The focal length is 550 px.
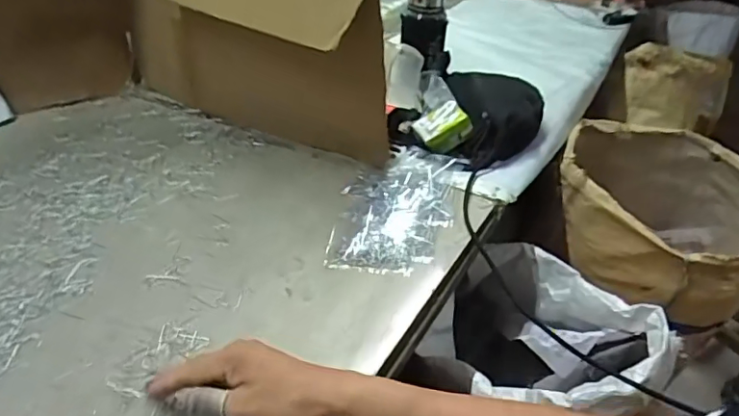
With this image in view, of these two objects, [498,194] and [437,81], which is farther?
[437,81]

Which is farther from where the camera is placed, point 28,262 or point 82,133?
point 82,133

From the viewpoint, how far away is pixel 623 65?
58.72 inches

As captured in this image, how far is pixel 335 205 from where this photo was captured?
69.8 cm

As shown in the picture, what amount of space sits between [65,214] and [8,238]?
0.213 feet

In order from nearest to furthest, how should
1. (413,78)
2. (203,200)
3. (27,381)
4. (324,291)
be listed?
(27,381) → (324,291) → (203,200) → (413,78)

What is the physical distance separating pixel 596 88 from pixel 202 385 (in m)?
1.105

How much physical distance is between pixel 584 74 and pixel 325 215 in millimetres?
823

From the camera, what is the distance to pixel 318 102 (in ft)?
2.690

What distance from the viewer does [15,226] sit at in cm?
66.9

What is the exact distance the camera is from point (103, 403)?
46.7cm

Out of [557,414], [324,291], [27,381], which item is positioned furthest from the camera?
[324,291]

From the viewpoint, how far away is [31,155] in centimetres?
81.8

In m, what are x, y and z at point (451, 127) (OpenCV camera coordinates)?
(0.121, -0.118, 0.799)

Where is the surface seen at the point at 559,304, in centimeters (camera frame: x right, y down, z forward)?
(26.2, 13.3, 74.2)

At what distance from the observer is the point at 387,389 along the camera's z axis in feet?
1.333

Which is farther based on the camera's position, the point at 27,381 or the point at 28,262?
the point at 28,262

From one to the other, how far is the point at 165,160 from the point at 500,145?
0.483m

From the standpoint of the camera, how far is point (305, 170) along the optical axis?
0.783m

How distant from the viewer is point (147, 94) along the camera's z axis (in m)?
0.986

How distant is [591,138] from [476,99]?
0.319 meters

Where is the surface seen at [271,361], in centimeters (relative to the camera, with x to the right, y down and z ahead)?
(-7.3, 11.5, 41.5)

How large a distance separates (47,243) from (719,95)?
2142 millimetres
